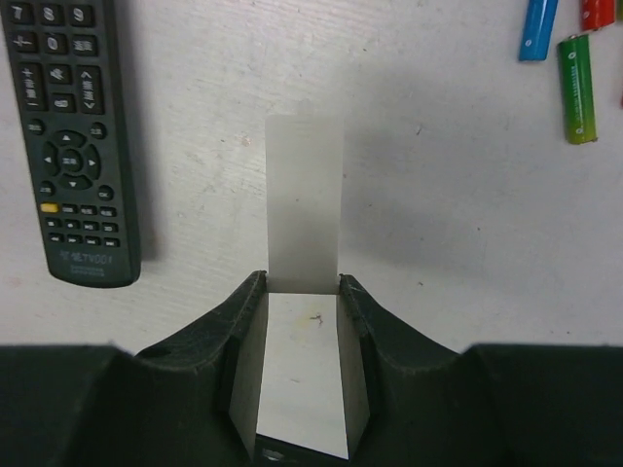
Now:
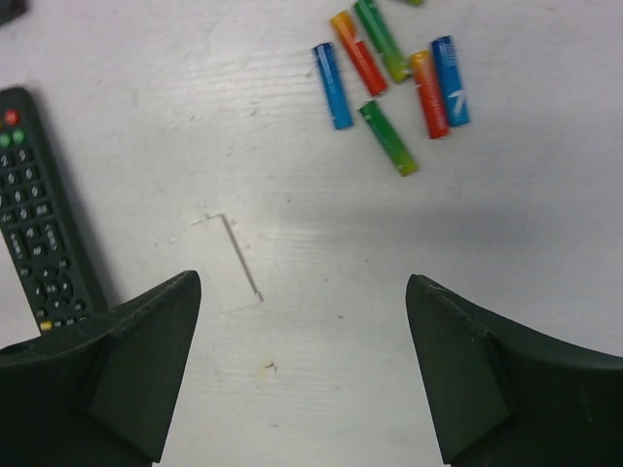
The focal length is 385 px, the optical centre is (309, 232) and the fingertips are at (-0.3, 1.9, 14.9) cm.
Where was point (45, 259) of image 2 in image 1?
[70, 118]
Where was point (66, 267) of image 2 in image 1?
[100, 137]
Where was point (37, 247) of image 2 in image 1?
[62, 99]
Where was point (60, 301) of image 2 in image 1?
[79, 180]
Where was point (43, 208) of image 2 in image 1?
[85, 45]
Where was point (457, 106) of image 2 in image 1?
out of view
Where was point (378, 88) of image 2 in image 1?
[602, 22]
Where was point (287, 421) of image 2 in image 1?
[311, 378]
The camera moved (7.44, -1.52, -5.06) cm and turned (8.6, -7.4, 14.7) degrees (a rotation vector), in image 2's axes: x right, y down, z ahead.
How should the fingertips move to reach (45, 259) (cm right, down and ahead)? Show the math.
In image 1: (70, 118)
Lens distortion: small
Corrected for the turn = (70, 118) rotated by (-8.6, 7.4, -14.7) degrees = (126, 236)
Shift in x = 126 − 45 = 81 px
Pixels from centre = 126 − 309 = -183 px
Depth = (focal length × move right − pixels from centre × move ahead) / shift = (385 × 7.44 − (-183) × (-5.06)) / 81 = (2864.4 − 925.98) / 81 = 1938.42 / 81 = 23.9 cm
Right of the camera ≈ -16.7 cm
Down from the camera ≈ 1.7 cm
Offset = (right, down, depth) − fingertips = (-16.7, 1.7, 23.9) − (-0.3, 1.9, 14.9) = (-16.4, -0.2, 9.0) cm
Between the fingers? no
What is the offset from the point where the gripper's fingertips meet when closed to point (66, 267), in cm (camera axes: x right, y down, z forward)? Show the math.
In image 1: (100, 137)
Lens distortion: small
Corrected for the turn = (100, 137) rotated by (-8.6, 7.4, -14.7) degrees = (154, 245)
Shift in x = 154 − 66 = 88 px
Pixels from centre = 154 − 309 = -155 px
Depth = (focal length × move right − pixels from centre × move ahead) / shift = (385 × 7.44 − (-155) × (-5.06)) / 88 = (2864.4 − 784.3) / 88 = 2080.1 / 88 = 23.6 cm
Right of the camera ≈ -15.1 cm
Down from the camera ≈ 2.2 cm
Offset = (right, down, depth) − fingertips = (-15.1, 2.2, 23.6) − (-0.3, 1.9, 14.9) = (-14.8, 0.3, 8.7) cm
Between the fingers? no
